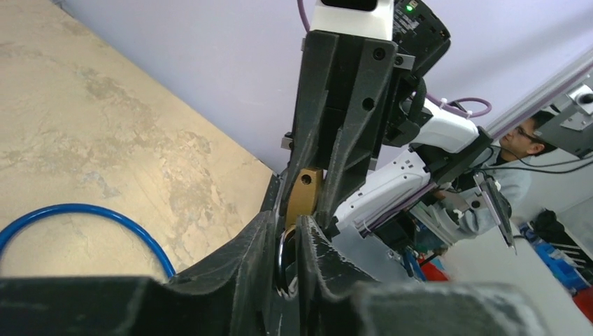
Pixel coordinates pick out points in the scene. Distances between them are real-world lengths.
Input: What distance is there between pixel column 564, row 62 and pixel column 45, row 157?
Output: roughly 39.4 inches
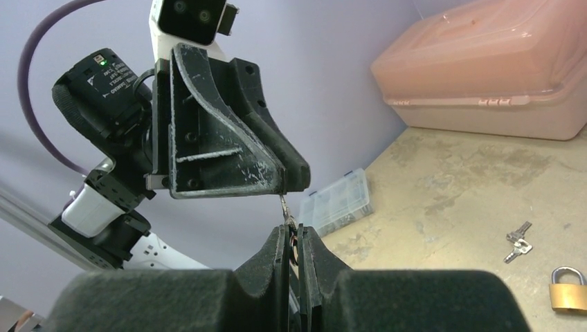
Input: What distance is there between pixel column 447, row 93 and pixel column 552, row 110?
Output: roughly 7.1 inches
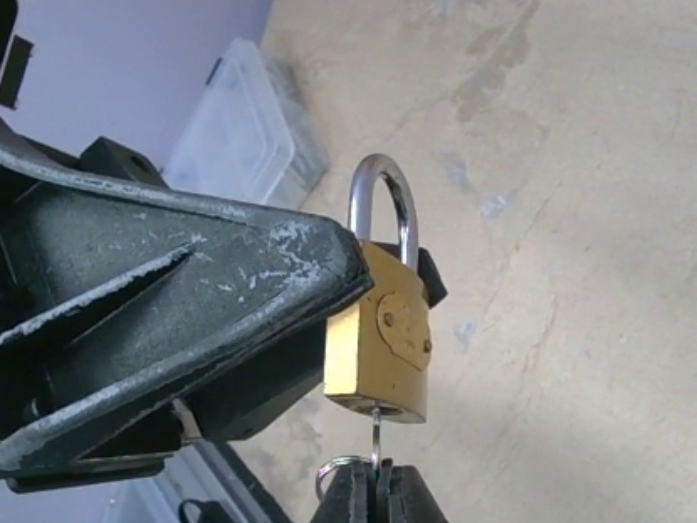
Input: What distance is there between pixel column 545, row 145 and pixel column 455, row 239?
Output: roughly 2.9 inches
